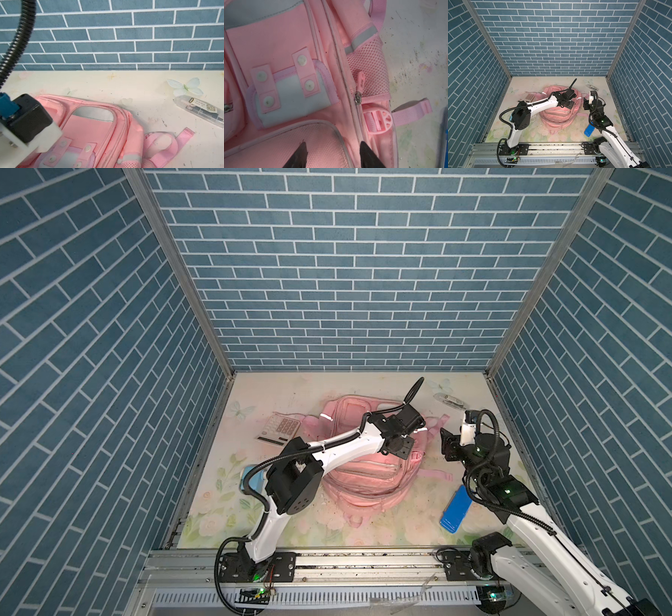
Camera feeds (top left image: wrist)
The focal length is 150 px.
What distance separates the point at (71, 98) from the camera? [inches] It's 16.4 inches away.
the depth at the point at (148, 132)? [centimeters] Maybe 34.9 centimeters.
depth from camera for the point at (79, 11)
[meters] About 0.527 meters.
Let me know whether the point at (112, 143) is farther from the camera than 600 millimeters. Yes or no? No.
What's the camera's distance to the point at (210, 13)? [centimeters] Looks like 43.0 centimeters.
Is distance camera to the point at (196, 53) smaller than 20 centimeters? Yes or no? No.
